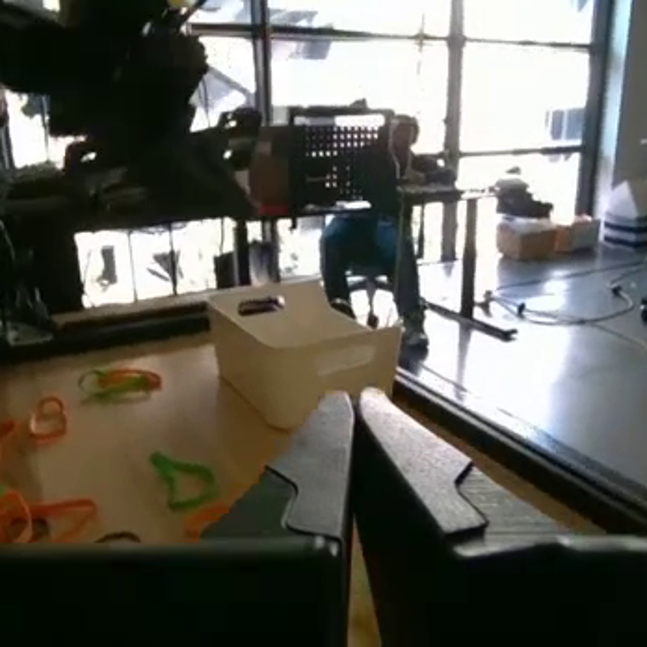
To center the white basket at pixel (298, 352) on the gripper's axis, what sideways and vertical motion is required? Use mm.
To center the white basket at pixel (298, 352) on the tool axis, the gripper moves 13 mm left and 148 mm down.
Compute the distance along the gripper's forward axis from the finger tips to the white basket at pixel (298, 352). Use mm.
I'd say 357 mm.
